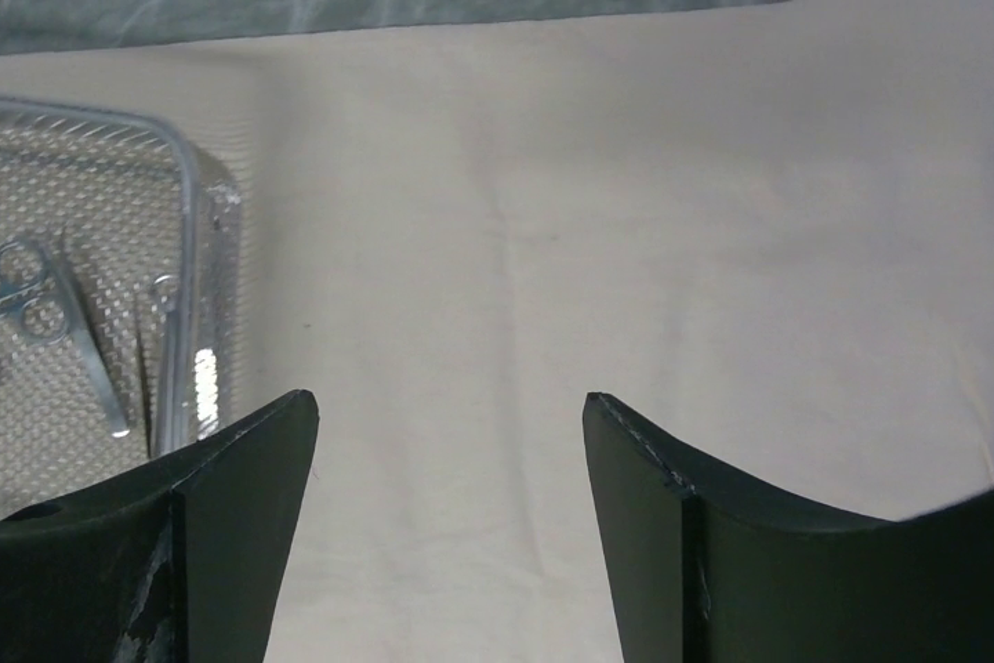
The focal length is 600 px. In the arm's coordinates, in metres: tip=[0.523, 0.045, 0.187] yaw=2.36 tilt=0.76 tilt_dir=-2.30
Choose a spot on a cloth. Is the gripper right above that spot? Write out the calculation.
Cloth: pixel (692, 213)
Spot straight below the gripper: (479, 329)
Offset right in the image: about 0.111 m
Offset up in the image: about 0.061 m
Image right, in the arm's axes = (cos(yaw), sin(yaw)) = (cos(2.36), sin(2.36)) = (-0.710, 0.704)
Image up, in the arm's axes = (-sin(yaw), cos(yaw)) = (-0.704, -0.710)
Move = offset right * image right + offset up * image up = 0.111 * (-0.710, 0.704) + 0.061 * (-0.704, -0.710) = (-0.122, 0.035) m
New position = tip + move = (0.523, 0.045) + (-0.122, 0.035) = (0.401, 0.080) m
Distance to move = sqrt((-0.122)^2 + 0.035^2) = 0.127 m
Lined up (within 0.02 m)? 0.127 >= 0.02, so no
